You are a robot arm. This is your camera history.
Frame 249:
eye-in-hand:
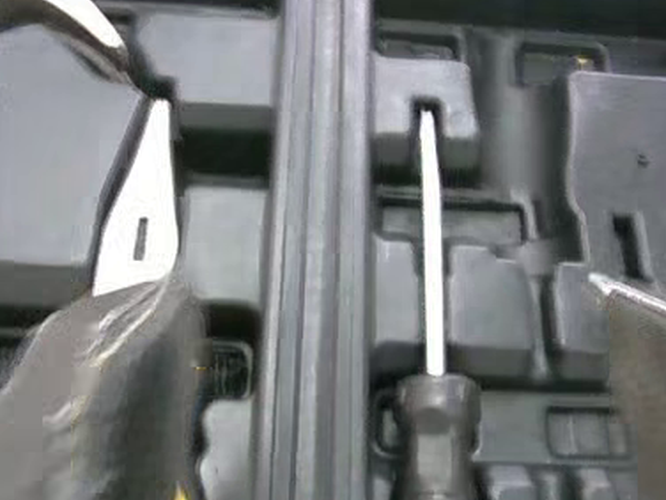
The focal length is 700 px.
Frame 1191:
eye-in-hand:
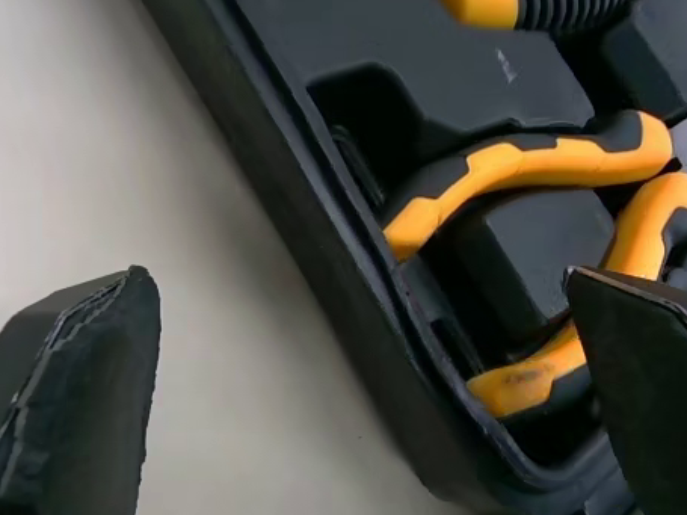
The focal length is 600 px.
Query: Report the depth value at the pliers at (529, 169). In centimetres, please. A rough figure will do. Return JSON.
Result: {"answer_cm": 12}
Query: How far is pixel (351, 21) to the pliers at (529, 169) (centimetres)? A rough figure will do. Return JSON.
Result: {"answer_cm": 5}
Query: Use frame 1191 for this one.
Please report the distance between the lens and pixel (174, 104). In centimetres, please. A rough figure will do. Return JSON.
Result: {"answer_cm": 12}
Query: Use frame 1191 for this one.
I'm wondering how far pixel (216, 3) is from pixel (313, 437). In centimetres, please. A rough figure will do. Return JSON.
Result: {"answer_cm": 8}
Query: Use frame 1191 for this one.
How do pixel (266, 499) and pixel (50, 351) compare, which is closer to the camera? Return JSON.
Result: {"answer": "pixel (50, 351)"}
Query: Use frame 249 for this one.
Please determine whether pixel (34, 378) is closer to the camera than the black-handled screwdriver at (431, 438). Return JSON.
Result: {"answer": true}
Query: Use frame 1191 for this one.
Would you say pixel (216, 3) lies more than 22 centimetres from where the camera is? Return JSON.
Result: {"answer": false}
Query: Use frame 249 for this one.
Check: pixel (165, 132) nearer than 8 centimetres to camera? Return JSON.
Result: {"answer": false}
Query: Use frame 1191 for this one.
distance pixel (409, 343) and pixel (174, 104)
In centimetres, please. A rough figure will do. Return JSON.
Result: {"answer_cm": 7}
